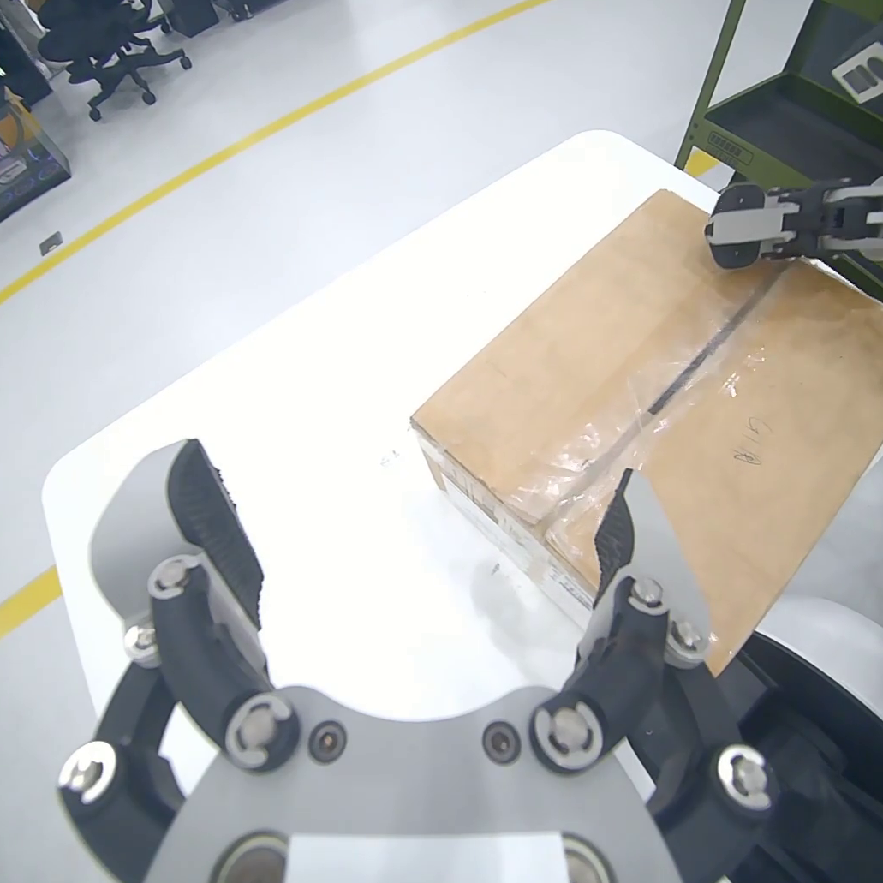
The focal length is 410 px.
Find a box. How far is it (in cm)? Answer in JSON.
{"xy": [683, 399], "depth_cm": 27.3}
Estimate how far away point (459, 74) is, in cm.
189.2
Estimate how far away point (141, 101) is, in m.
2.244
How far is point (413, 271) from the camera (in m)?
0.571
